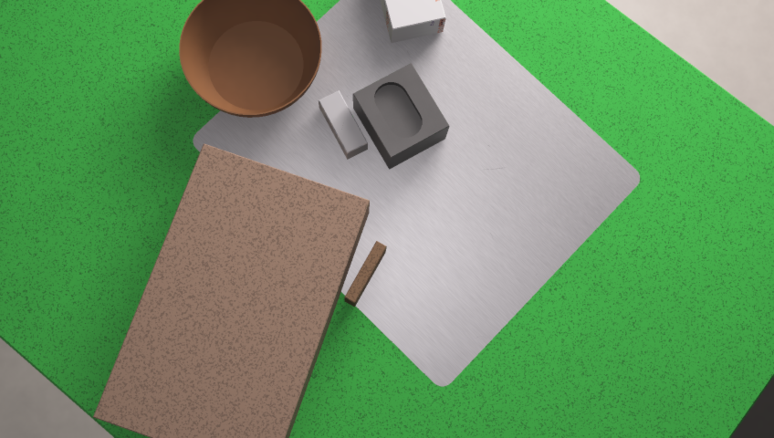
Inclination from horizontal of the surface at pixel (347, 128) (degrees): 0
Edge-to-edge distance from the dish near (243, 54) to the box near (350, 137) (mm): 14
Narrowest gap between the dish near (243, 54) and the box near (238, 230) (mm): 34
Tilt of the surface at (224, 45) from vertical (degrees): 90
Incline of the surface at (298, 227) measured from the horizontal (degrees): 0
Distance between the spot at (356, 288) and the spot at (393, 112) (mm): 158
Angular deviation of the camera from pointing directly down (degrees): 12
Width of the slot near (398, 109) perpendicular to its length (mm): 29
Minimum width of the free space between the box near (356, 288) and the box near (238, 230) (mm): 6
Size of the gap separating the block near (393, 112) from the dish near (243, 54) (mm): 36
